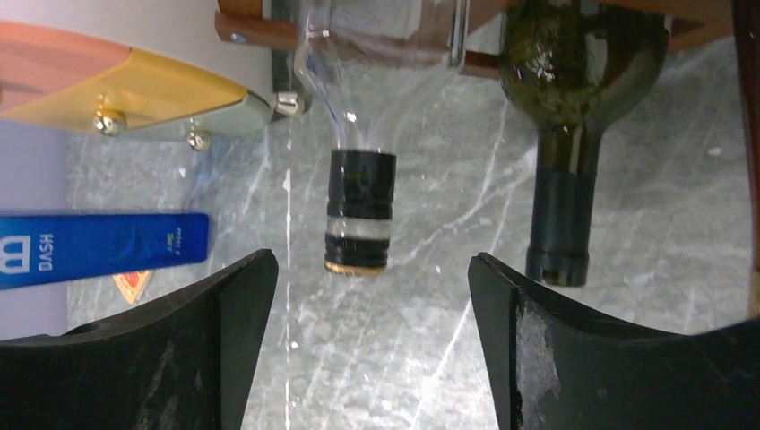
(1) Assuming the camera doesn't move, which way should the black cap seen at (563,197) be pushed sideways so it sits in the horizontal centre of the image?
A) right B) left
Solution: B
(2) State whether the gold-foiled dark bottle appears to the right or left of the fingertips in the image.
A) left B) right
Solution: B
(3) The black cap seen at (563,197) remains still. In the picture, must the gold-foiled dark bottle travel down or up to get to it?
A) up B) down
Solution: B
